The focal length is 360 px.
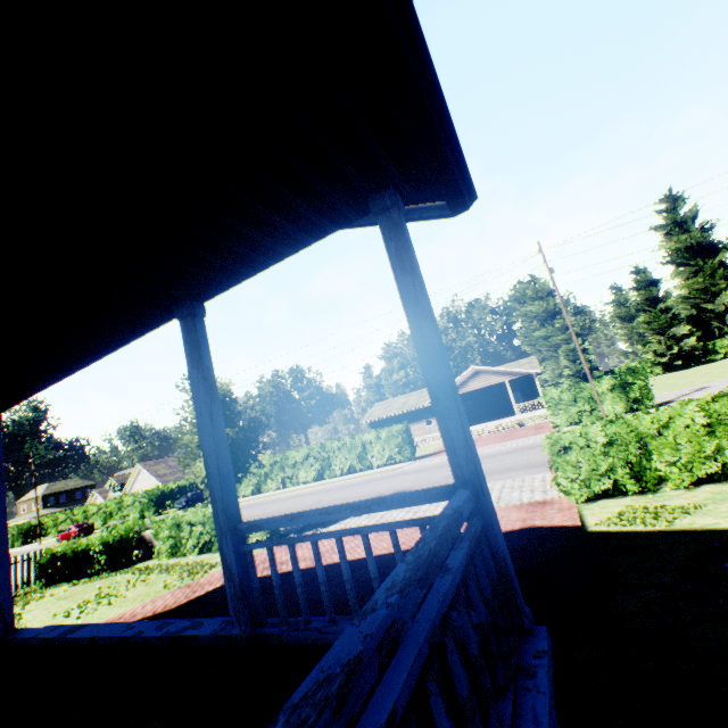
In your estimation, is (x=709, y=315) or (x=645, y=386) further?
(x=709, y=315)

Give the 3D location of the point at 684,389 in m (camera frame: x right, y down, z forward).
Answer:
(25.18, 2.01, 28.62)

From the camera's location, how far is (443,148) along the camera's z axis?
2.54 meters

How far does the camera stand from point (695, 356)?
54.1 metres

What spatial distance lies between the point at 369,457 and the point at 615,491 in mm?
22354

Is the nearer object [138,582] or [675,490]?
[675,490]

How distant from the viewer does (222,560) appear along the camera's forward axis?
11.8 feet

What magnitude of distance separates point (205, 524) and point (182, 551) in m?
1.23

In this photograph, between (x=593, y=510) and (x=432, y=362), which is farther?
(x=593, y=510)

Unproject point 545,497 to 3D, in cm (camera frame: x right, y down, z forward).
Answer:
(526, 387, 1055)

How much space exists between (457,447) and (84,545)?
19.4 m

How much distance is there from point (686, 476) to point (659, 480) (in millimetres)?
1135

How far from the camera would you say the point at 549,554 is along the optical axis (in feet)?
19.7

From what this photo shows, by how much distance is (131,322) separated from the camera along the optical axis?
4.16 meters

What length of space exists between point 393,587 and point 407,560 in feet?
0.75

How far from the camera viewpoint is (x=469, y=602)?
4926 mm

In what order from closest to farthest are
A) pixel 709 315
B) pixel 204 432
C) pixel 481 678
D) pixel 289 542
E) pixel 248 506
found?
1. pixel 481 678
2. pixel 289 542
3. pixel 204 432
4. pixel 248 506
5. pixel 709 315

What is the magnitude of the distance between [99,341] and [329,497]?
62.6ft

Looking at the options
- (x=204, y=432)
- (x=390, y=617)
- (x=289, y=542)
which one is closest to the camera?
(x=390, y=617)

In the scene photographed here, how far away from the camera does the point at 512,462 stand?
1725cm

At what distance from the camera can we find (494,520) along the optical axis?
257 centimetres

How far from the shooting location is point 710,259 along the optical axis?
61188 millimetres

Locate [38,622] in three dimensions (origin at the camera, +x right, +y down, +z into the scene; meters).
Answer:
(-7.95, 6.32, 8.88)
